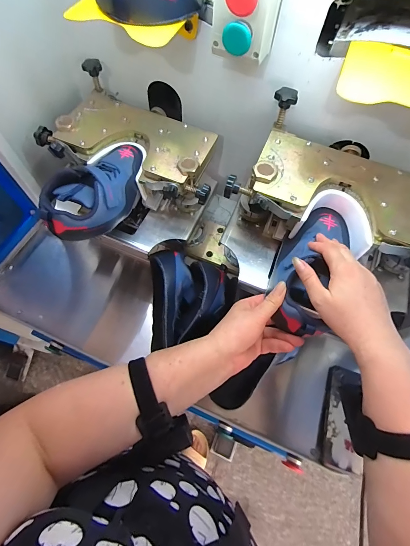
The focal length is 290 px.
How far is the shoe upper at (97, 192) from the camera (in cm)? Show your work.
Endpoints: (39, 212), (142, 166)
Physical size ≈ 18.5 cm
Size in pixels = √((142 - 39)² + (212 - 166)²) = 113 px
Depth = focal length · physical size / size in pixels = 290 · 18.5 / 113 = 47.5 cm
